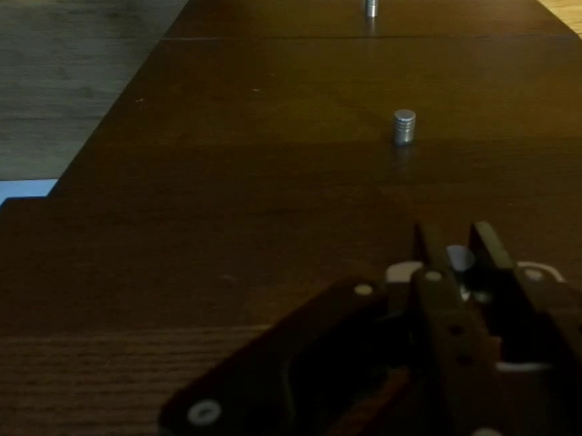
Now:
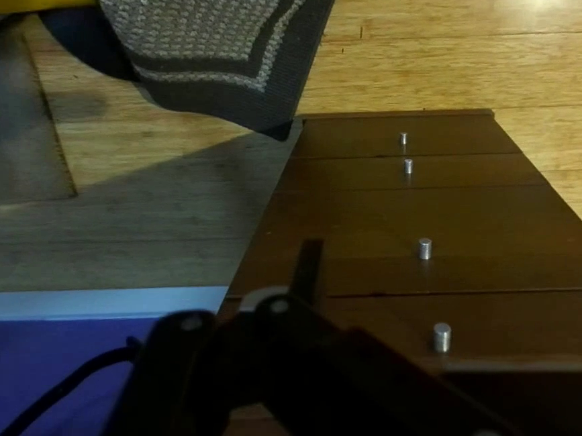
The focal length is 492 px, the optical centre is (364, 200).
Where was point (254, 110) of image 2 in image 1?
out of view
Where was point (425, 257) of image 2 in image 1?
[404, 142]
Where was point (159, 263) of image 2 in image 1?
[49, 148]
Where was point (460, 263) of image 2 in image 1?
[465, 152]
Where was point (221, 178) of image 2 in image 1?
[118, 34]
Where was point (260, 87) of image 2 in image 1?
out of view
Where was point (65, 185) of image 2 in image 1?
out of view
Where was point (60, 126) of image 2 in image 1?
out of view
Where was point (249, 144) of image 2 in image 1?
out of view
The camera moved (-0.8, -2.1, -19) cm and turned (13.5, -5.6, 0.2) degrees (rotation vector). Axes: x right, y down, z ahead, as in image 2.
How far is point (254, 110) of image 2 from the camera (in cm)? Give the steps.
In image 1: out of view, so can't triangulate
Estimated depth ≈ 97.2 cm
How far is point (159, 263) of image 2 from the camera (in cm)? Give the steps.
In image 1: (49, 148)
Lens distortion: small
Corrected for the turn = (49, 148) rotated by (-13.5, 5.6, -0.2) degrees = (112, 265)
Shift in x = 112 - 159 = -47 px
Pixels from centre = 112 - 364 = -252 px
Depth = (focal length × move right - pixels from centre × move ahead) / shift = (492 × (-0.8) - (-252) × (-19)) / (-47) = (-393.6 - 4788) / (-47) = -5181.6 / (-47) = 110.2 cm
